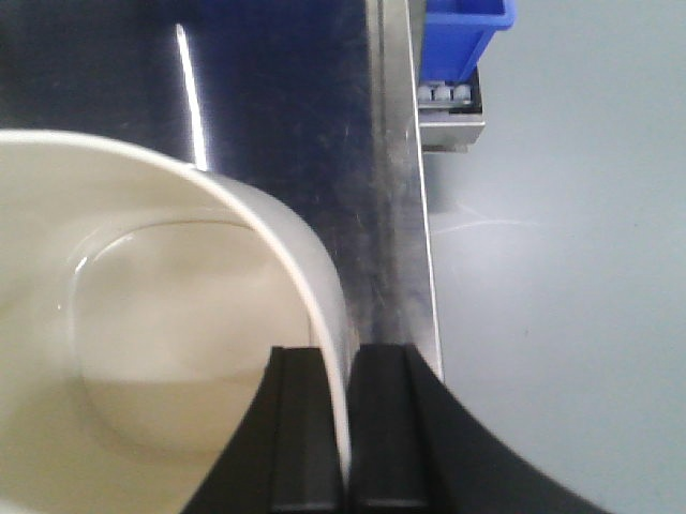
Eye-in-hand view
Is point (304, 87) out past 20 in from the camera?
no
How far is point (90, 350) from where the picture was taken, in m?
0.175 m
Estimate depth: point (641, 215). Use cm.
115.4 cm
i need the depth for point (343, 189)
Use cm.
31.6 cm
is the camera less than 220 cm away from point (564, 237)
yes
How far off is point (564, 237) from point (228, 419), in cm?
111.4 cm
